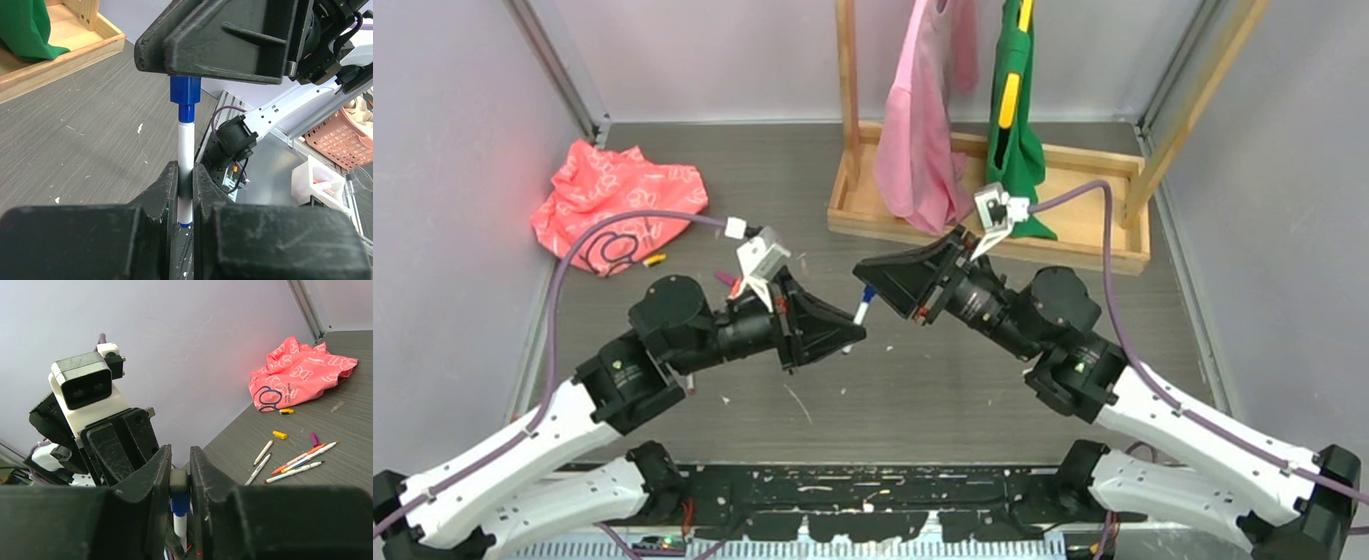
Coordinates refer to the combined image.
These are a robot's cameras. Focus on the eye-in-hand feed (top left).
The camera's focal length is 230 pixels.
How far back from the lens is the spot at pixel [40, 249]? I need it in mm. Around 31mm.
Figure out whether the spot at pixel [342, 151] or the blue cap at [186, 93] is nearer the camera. It's the blue cap at [186, 93].
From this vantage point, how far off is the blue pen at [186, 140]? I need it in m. Around 0.126m.
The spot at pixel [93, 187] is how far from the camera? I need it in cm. 42.4cm, roughly.
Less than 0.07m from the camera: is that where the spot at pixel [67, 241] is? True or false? true
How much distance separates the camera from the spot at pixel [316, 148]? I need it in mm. Its depth is about 862mm.
